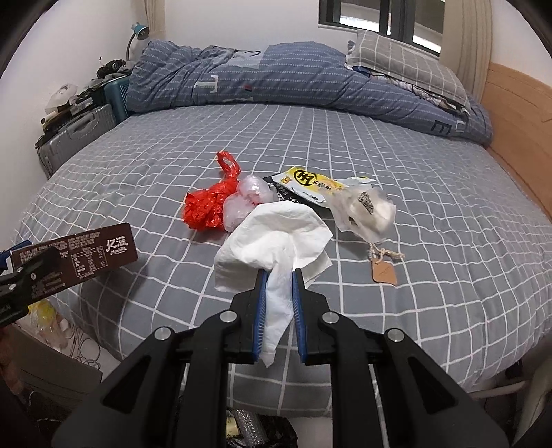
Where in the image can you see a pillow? (x=407, y=65)
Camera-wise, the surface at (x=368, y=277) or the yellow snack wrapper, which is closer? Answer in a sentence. The surface at (x=368, y=277) is closer to the camera.
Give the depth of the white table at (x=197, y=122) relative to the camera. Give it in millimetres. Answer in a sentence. I don't see the white table anywhere in the frame.
